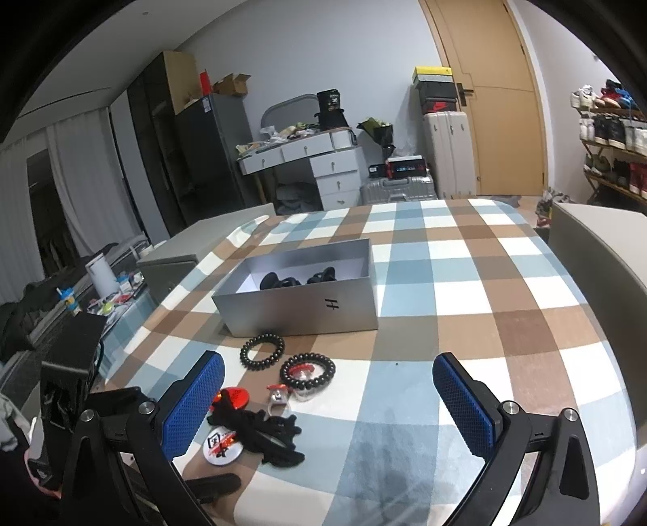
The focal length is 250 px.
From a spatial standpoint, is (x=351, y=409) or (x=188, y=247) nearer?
(x=351, y=409)

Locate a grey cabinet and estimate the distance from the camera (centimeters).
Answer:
(201, 247), 55.1 centimeters

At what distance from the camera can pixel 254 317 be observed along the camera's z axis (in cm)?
27.2

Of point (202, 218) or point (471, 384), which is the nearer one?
point (471, 384)

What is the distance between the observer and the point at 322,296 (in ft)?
0.793

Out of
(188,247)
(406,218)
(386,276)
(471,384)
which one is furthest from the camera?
(188,247)

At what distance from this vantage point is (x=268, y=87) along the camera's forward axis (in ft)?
5.848

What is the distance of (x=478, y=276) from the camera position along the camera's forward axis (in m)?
0.284

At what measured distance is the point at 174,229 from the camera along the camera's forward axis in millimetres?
2496

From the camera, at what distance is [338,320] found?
0.837ft

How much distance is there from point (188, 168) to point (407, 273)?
100.08 inches

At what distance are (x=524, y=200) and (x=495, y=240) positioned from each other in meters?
2.000

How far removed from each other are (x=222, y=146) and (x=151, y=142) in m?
1.145

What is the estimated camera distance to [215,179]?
193.7 cm

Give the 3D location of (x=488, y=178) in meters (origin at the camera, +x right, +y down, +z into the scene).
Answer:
(1.411, -0.917, 1.759)

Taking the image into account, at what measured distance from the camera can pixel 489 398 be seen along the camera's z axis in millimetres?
67

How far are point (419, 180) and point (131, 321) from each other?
5.300ft

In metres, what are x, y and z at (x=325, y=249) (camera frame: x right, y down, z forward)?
(-0.006, -0.041, 0.320)
